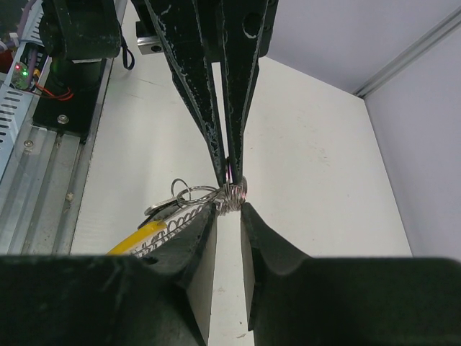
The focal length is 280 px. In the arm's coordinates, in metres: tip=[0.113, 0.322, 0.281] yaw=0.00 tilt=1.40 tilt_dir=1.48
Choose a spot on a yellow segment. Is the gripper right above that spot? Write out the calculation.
Yellow segment: at (149, 230)
Spot straight below the gripper: (223, 212)
Offset right in the picture ~ -0.033 m
Offset up in the picture ~ -0.007 m
Picture right, in the arm's axes = (cos(yaw), sin(yaw)) = (cos(0.00), sin(0.00)) = (1.000, 0.000)
Picture up, in the arm's axes = (-sin(yaw), cos(yaw)) = (0.000, 1.000)
Move = offset right * picture right + offset up * picture up = -0.033 * (1.000, 0.000) + (-0.007) * (0.000, 1.000) = (-0.033, -0.007) m
Target = tip + move = (0.113, 0.322) + (-0.033, -0.007) = (0.080, 0.315) m
Length of the move = sqrt((-0.033)**2 + (-0.007)**2) = 0.034 m
Lined up (within 0.02 m)? 0.034 >= 0.02, so no
